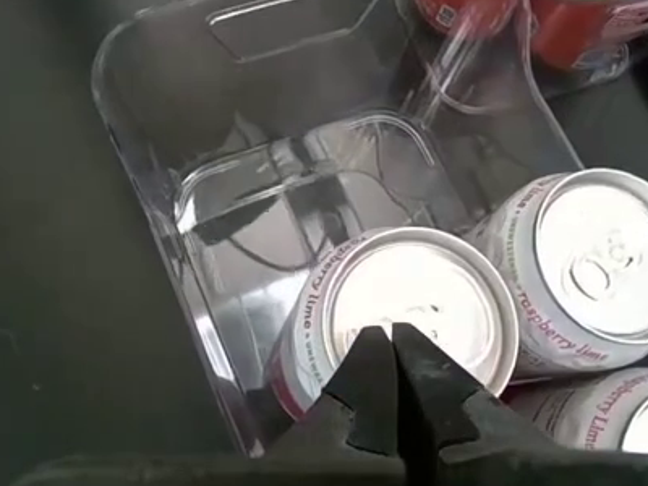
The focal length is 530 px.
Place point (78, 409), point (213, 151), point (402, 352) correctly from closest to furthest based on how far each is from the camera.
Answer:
point (402, 352), point (78, 409), point (213, 151)

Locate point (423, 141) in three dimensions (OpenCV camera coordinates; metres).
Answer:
(0.058, -0.059, 0.310)

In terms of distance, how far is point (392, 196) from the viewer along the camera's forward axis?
294mm

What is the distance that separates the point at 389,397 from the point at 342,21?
30.2 cm

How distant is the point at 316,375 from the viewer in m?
0.13

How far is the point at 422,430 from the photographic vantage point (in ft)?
0.23

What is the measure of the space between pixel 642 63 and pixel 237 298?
12.24 inches

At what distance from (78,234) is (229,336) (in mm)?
91

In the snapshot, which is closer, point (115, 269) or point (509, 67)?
point (115, 269)

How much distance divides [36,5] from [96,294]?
0.17m

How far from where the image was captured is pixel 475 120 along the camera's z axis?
0.32 m

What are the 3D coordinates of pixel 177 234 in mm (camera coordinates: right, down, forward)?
(-75, -4, 269)

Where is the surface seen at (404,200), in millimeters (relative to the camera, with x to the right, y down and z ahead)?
(45, -24, 295)

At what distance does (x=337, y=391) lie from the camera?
0.242 ft

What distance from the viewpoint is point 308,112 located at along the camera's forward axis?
0.999 ft

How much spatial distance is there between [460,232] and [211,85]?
0.16m

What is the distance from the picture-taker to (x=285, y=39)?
319 millimetres

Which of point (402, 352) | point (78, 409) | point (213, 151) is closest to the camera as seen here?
point (402, 352)

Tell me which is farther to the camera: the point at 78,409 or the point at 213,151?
the point at 213,151

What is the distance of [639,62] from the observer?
35.3 centimetres

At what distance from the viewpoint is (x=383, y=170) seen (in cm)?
29.9

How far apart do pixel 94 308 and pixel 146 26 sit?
0.546 feet

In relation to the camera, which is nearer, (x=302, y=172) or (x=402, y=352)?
(x=402, y=352)
